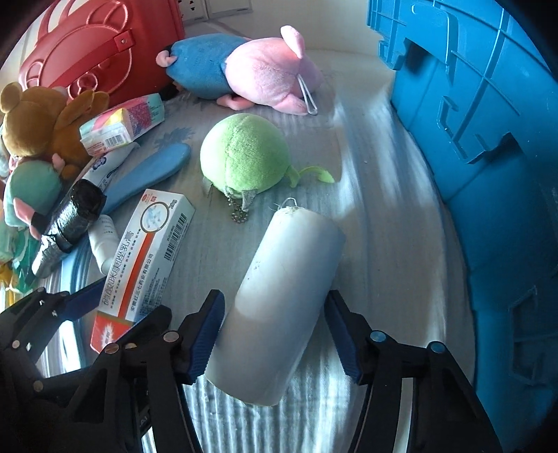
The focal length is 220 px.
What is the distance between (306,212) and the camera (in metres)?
0.11

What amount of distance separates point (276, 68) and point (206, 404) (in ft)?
0.87

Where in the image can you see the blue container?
[488, 146]

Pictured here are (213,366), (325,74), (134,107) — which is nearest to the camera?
(213,366)

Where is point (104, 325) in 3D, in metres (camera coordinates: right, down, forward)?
(-0.117, 0.060, 0.105)

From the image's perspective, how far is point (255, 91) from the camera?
17.0cm

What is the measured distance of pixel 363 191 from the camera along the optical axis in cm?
15.4

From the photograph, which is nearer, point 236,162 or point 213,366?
point 213,366

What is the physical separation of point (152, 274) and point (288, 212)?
0.10 m

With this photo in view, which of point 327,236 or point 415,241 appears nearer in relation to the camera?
point 327,236

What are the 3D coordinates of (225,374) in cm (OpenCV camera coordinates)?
(-2.2, 6.1, 8.0)

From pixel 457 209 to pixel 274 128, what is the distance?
16.7cm

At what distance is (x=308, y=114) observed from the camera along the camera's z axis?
0.19m

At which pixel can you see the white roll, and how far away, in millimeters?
[279,307], 90 millimeters

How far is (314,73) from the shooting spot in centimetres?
17.0

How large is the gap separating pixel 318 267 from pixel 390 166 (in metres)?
0.13

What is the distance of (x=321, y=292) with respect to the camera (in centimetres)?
10.0

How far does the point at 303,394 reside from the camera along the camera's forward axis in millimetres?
106

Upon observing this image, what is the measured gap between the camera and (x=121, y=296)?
0.11 meters

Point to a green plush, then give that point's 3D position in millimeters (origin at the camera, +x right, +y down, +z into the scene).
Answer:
(246,160), at (-18, -48, 127)
